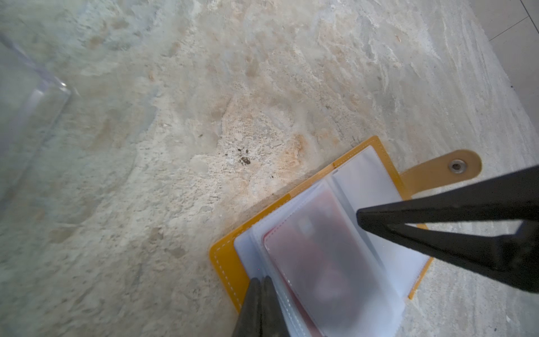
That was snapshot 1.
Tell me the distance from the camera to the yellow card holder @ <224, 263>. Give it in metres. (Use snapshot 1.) about 0.097 m
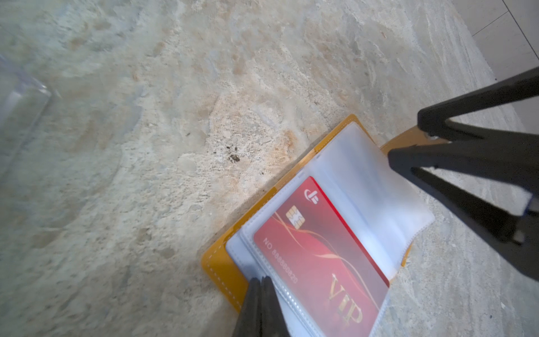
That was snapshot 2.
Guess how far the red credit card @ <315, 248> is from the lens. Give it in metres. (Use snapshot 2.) about 0.109 m
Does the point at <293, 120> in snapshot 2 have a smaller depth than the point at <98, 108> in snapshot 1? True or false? false
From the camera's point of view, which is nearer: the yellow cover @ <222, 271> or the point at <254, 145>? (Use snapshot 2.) the yellow cover @ <222, 271>
